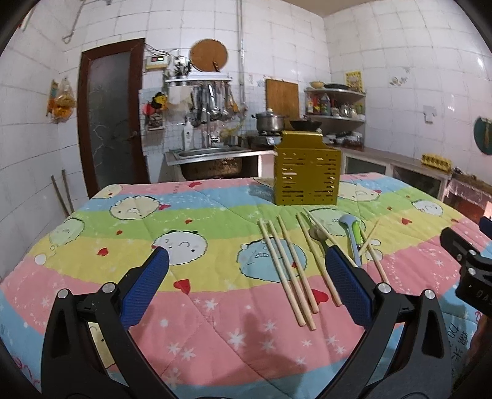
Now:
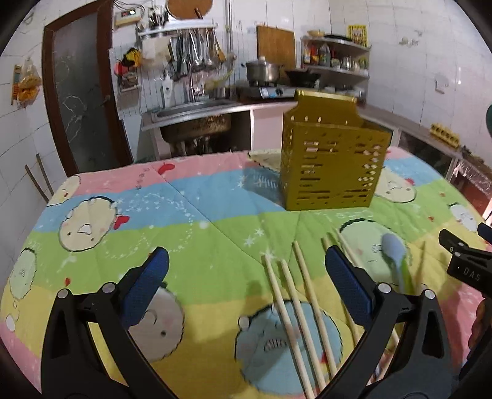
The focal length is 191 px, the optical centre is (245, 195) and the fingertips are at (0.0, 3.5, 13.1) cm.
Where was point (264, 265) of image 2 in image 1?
[258, 224]
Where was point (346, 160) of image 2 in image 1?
[312, 170]
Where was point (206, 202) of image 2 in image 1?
[224, 199]
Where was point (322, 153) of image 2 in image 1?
[296, 166]
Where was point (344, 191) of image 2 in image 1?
[314, 191]
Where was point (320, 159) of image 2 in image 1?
[294, 170]
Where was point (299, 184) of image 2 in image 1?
[282, 186]
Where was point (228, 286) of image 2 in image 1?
[236, 232]
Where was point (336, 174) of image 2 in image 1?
[306, 179]
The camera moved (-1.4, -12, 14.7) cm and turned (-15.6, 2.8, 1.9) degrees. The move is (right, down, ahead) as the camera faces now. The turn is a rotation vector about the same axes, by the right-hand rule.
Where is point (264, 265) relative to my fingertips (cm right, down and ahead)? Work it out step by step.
Match in image 1: (258, 224)
Lens distortion: small
With the camera's turn undone = (258, 224) rotated by (15.6, -2.8, -1.9) degrees = (249, 171)
Disparity in y = 171 - 265 = -94 px
Pixels from centre = 171 - 195 = -24 px
Depth = (focal length * move down - pixels from centre * move ahead) / disparity = (191 * (-12) - (-24) * 14.7) / (-94) = (-2292 - (-352.8)) / (-94) = -1939.2 / (-94) = 20.6 cm
Right of the camera ~ 2.1 cm
Down from the camera ~ 8.0 cm
Offset = (right, down, depth) - fingertips = (2.1, 8.0, 20.6) - (0.0, 3.5, 13.1) = (2.1, 4.5, 7.5) cm
Between the fingers? no
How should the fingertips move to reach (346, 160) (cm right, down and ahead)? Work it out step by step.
Match in image 1: (312, 170)
Lens distortion: large, but it has little effect on this depth
With the camera's turn undone = (312, 170) rotated by (15.6, -2.8, -1.9) degrees = (305, 112)
Disparity in y = 112 - 160 = -48 px
Pixels from centre = 112 - 195 = -83 px
Depth = (focal length * move down - pixels from centre * move ahead) / disparity = (191 * (-12) - (-83) * 14.7) / (-48) = (-2292 - (-1220.1)) / (-48) = -1071.9 / (-48) = 22.3 cm
Right of the camera ~ 13.2 cm
Down from the camera ~ -4.7 cm
Offset = (right, down, depth) - fingertips = (13.2, -4.7, 22.3) - (0.0, 3.5, 13.1) = (13.2, -8.2, 9.2) cm
Between the fingers? no
